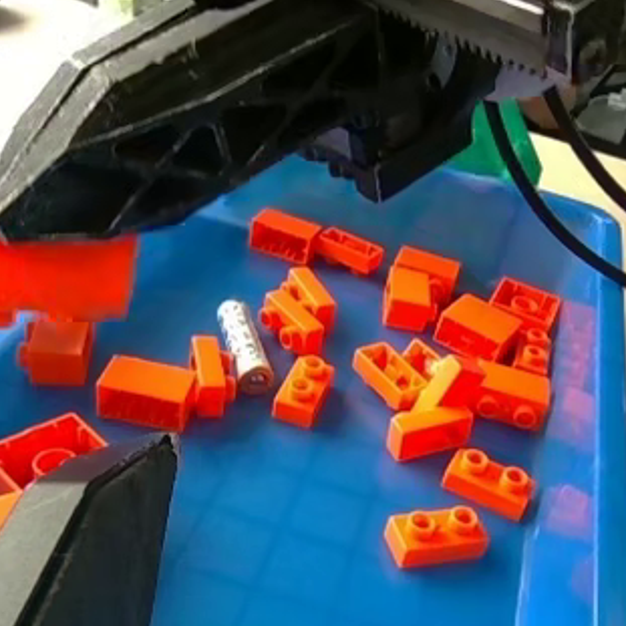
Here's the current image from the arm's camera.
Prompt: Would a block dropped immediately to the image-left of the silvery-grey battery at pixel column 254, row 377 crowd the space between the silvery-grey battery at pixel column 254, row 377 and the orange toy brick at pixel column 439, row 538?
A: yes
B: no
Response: B: no

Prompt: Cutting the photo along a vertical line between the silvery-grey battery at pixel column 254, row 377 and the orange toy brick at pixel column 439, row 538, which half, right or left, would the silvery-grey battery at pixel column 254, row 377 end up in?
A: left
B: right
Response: A: left

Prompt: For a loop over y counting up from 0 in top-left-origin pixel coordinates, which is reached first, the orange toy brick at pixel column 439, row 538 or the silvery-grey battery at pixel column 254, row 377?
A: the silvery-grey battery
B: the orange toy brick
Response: A: the silvery-grey battery

